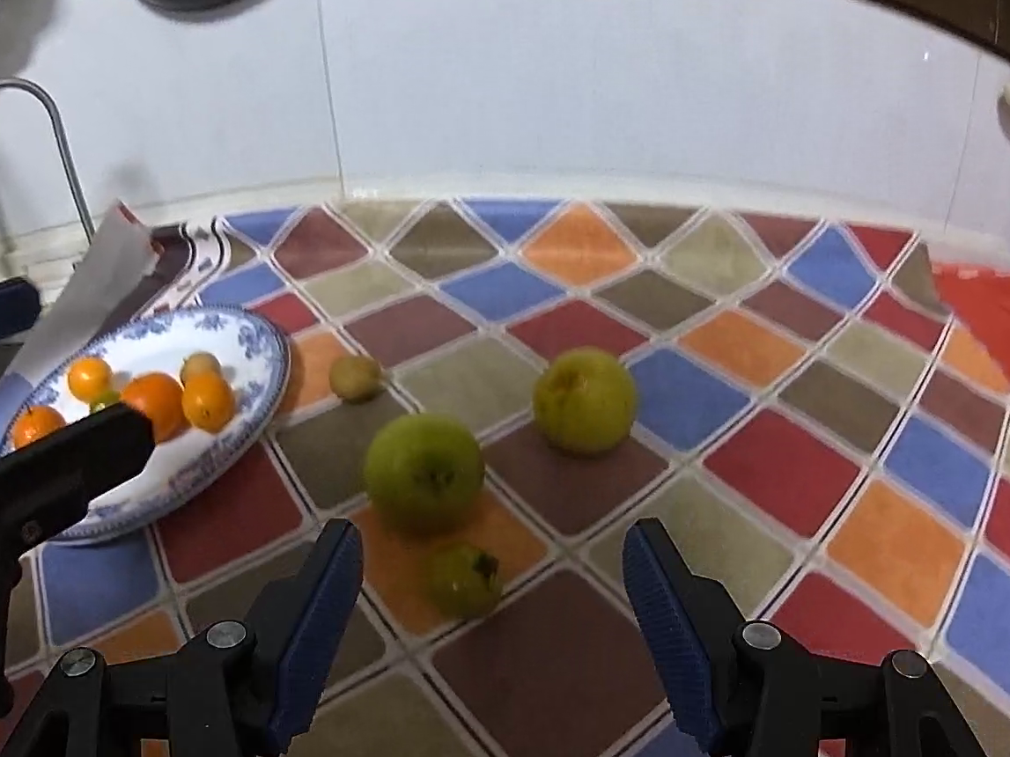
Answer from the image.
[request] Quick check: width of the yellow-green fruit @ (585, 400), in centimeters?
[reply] Best guess: 4.8 cm.
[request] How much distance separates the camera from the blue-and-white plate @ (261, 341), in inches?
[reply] It's about 12.9 in away.
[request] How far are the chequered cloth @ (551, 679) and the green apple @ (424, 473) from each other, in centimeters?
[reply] I get 9.1 cm.
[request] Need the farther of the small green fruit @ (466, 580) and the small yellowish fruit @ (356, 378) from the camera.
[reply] The small yellowish fruit is farther.
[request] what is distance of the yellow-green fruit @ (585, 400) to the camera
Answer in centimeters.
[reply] The camera is 23.3 cm from the yellow-green fruit @ (585, 400).
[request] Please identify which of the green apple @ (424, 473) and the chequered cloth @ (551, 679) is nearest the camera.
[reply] The nearer one is the chequered cloth.
